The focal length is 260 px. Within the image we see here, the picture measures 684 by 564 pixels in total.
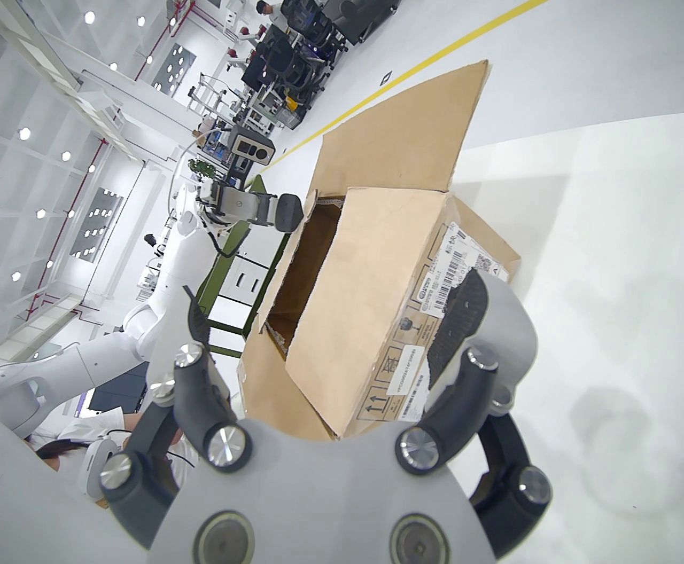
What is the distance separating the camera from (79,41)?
3.584 meters

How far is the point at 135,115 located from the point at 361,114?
6152 millimetres

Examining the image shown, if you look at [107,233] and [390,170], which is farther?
[107,233]

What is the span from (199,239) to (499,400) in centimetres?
47.9

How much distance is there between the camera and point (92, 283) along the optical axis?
5141 mm

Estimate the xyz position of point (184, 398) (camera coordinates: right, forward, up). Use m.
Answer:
(-0.040, 0.066, -0.034)

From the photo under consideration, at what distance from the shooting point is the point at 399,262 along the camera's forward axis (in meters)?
0.221

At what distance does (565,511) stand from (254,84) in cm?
450.7

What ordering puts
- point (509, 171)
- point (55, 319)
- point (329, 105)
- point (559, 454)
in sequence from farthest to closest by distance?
point (55, 319)
point (329, 105)
point (509, 171)
point (559, 454)

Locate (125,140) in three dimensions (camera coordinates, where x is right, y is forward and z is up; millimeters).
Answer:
(-4504, 5201, 2805)

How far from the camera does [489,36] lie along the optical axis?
124.3cm

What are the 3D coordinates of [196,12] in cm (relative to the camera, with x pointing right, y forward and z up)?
(-301.1, 505.9, 565.8)

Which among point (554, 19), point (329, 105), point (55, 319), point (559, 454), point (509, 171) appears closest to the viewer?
point (559, 454)

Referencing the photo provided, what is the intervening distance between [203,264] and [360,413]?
1.291ft

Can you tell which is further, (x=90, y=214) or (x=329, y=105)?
(x=90, y=214)

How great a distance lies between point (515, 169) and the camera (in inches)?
13.08

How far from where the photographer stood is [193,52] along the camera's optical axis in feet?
17.113

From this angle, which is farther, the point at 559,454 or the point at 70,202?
the point at 70,202

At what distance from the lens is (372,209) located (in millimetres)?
266

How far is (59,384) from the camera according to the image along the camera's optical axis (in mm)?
415

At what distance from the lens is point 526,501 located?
0.053m

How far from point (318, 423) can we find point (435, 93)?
1.101 ft

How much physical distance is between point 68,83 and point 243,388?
6144 millimetres
